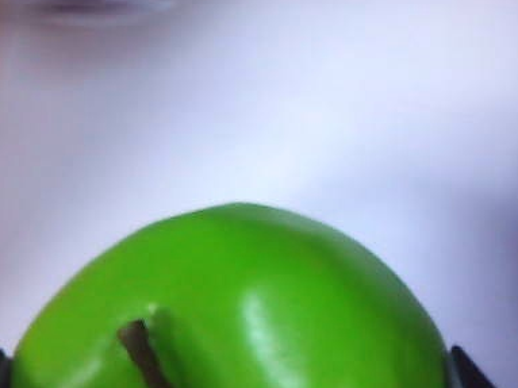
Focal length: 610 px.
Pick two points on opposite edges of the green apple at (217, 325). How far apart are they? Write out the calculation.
Real span ≈ 7.1 cm
Edges: (31, 325), (434, 325)
Apparent span = 434 − 31 = 403 px
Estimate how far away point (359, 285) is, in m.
0.102
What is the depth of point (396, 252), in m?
0.164
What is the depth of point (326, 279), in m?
0.101
